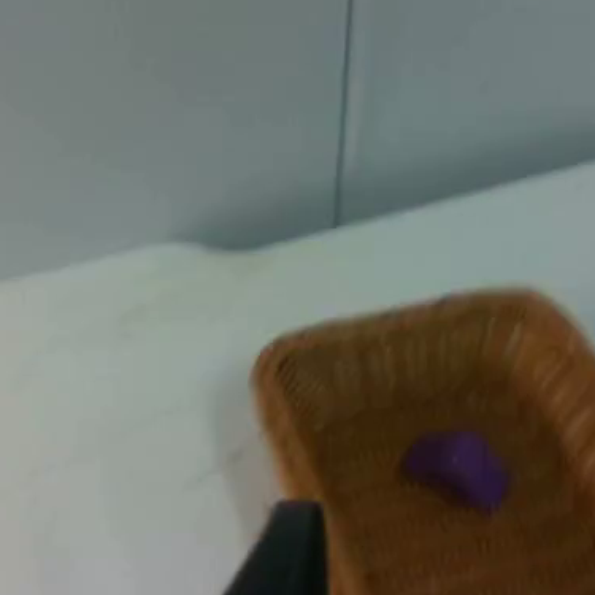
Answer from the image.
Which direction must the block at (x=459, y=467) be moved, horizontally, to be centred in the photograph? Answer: left
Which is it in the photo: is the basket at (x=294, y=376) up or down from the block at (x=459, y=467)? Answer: up
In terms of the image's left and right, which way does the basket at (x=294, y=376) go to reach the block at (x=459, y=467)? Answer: right
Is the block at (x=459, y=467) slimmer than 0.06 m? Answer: yes
